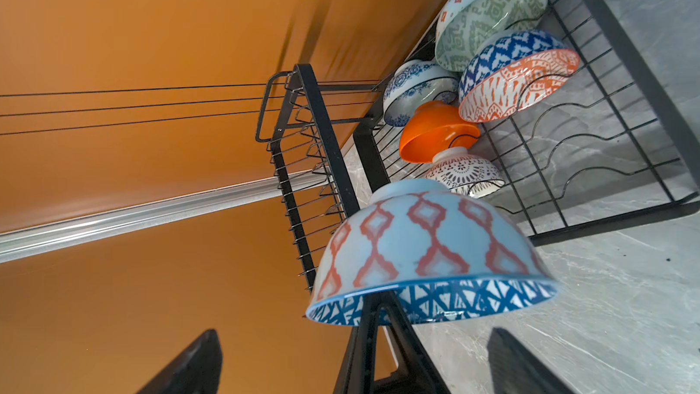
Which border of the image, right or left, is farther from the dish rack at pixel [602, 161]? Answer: left
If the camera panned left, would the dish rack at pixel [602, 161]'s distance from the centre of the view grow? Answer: yes
